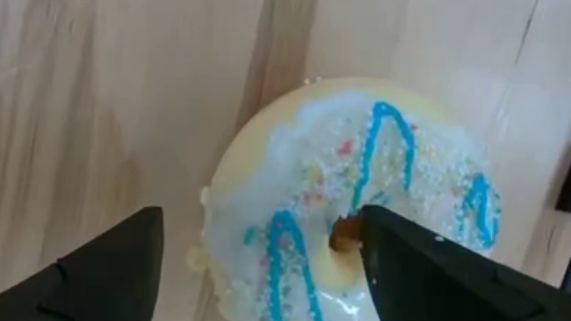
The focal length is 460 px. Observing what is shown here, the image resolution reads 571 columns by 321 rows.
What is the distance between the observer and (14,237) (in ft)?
0.370

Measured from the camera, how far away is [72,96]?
108 millimetres

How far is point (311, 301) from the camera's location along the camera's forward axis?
11.6cm

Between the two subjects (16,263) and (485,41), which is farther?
(485,41)

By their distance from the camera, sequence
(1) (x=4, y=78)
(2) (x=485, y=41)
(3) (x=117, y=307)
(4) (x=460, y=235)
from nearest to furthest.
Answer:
(3) (x=117, y=307)
(1) (x=4, y=78)
(4) (x=460, y=235)
(2) (x=485, y=41)

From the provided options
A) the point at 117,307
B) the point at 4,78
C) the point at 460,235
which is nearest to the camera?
the point at 117,307

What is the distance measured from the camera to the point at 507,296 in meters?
0.068

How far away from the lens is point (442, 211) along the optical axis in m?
0.123

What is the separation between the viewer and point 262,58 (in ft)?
0.406

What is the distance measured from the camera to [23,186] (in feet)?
0.361

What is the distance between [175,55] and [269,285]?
0.063 m

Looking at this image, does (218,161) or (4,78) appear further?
(218,161)

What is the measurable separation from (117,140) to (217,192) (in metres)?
0.030

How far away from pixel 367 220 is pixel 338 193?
0.011 metres

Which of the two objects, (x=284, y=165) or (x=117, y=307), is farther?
(x=284, y=165)

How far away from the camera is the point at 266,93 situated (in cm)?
12.7

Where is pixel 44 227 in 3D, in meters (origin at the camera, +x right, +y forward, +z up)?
(-0.065, 0.115, -0.018)

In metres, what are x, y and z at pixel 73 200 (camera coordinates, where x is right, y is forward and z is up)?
(-0.057, 0.116, -0.011)

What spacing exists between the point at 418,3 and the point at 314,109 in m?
0.054

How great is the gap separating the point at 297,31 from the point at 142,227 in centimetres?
6.8

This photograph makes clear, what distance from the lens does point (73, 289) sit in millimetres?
63

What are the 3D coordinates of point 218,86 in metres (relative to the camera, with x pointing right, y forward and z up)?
(-0.018, 0.122, 0.020)
